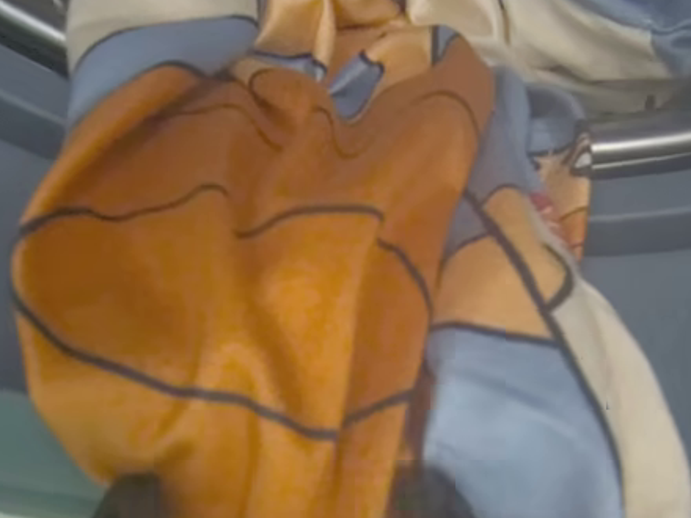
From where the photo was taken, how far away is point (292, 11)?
0.478 ft

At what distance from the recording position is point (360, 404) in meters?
0.088

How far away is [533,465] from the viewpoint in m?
0.088

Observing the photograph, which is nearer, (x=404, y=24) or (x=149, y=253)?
(x=149, y=253)

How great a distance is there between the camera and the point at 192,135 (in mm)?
108

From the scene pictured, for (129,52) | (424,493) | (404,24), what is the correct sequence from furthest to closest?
(404,24)
(129,52)
(424,493)

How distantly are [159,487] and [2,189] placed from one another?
0.049 metres

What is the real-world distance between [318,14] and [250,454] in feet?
0.304

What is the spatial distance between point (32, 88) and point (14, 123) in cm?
1.2

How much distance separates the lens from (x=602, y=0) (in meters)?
0.168

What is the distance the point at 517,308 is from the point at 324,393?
28 millimetres

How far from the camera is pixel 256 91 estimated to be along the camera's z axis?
12.4 cm

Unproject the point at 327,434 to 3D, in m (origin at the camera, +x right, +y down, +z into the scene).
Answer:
(-0.002, 0.019, 0.083)

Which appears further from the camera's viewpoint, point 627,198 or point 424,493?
point 627,198

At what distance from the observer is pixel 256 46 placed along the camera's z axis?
0.454 feet

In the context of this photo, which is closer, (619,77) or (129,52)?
(129,52)

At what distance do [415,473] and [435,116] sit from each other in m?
0.054

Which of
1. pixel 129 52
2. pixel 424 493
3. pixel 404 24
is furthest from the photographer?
pixel 404 24

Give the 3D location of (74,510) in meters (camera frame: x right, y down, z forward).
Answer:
(-0.037, 0.034, 0.100)

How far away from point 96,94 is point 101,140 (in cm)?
1.5

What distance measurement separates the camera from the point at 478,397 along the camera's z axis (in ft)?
0.298

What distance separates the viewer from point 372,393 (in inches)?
3.49

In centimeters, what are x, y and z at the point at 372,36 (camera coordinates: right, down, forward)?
(0.5, -4.0, 14.8)
